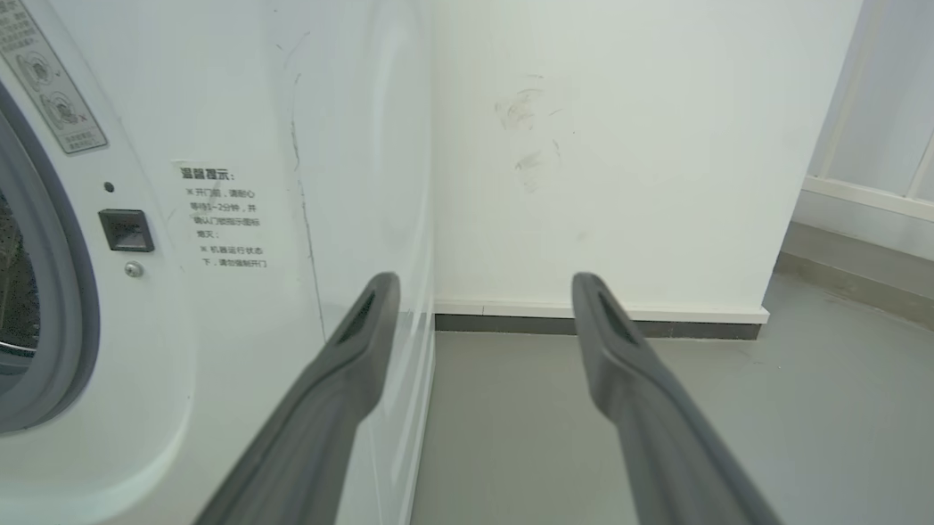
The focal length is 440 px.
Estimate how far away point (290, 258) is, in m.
0.203
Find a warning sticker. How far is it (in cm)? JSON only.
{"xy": [27, 57], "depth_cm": 18.3}
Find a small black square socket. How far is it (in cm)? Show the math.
Location: (126, 230)
Edges: (120, 209), (133, 252)
Apparent size = sqrt((133 - 120)^2 + (252 - 209)^2) = 45 px
True size: about 2.3 cm
Depth = focal length * true size / apparent size = 440 * 2.3 / 45 = 22.5 cm
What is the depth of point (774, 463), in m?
0.664
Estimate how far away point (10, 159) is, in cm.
20.2
